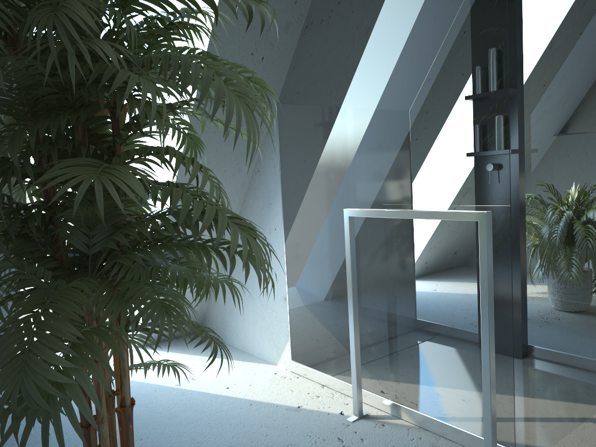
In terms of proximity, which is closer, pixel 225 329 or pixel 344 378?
pixel 344 378

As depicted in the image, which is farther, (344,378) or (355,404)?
(344,378)

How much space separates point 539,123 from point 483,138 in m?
1.06

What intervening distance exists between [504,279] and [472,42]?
78 centimetres

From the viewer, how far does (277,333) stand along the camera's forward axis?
2739 millimetres

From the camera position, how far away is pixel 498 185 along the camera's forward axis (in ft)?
5.44

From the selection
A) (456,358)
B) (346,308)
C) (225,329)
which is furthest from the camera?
(225,329)

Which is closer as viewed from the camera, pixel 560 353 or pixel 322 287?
pixel 322 287

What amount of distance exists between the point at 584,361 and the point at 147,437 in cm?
203

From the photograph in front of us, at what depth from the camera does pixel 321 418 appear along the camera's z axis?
2.13 meters

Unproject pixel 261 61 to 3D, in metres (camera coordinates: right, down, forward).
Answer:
(-0.17, -0.74, 2.34)

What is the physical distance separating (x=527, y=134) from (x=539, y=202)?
13.8 inches

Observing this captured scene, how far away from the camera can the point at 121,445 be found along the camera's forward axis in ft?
4.21

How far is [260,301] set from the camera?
9.31ft

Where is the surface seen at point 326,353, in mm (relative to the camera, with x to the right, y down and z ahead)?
(135, 609, 2427)

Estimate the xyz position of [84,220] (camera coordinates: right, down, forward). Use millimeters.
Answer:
(-443, -5, 1071)

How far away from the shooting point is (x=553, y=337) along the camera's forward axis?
8.50 ft

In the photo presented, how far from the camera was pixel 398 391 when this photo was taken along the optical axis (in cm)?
209

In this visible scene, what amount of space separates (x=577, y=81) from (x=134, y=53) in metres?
2.06

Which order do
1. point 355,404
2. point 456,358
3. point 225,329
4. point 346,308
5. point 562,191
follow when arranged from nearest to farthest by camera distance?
point 456,358 < point 355,404 < point 346,308 < point 562,191 < point 225,329

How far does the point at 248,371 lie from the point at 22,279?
5.73 ft

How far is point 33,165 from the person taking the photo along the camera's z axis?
1.09 m

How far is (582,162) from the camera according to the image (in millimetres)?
2403
